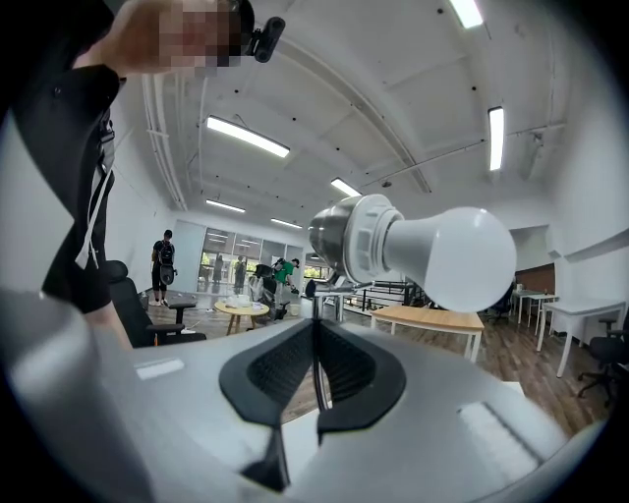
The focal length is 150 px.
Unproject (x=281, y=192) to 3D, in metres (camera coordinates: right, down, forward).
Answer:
(-1.227, -1.834, 4.634)

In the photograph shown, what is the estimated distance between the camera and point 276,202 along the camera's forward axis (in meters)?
5.41

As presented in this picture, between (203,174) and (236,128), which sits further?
(203,174)

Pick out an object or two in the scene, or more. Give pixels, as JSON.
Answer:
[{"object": "thin lamp rod", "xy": [321, 384]}]

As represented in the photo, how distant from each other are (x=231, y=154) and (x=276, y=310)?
356.5 cm

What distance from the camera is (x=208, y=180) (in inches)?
151.05

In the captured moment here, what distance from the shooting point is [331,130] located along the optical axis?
2.21m

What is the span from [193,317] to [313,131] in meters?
4.20

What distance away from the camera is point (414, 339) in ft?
7.31

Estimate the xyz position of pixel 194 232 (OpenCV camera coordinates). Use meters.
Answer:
(-4.254, -0.518, 4.160)

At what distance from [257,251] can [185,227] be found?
2.78m

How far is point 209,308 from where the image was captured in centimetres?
290.8

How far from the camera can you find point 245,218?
5299mm

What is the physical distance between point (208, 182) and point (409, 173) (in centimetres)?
568.1

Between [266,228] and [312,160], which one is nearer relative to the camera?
[312,160]

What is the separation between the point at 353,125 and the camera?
6.697ft

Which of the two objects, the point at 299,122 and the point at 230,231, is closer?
the point at 299,122

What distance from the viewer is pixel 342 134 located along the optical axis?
7.434 ft
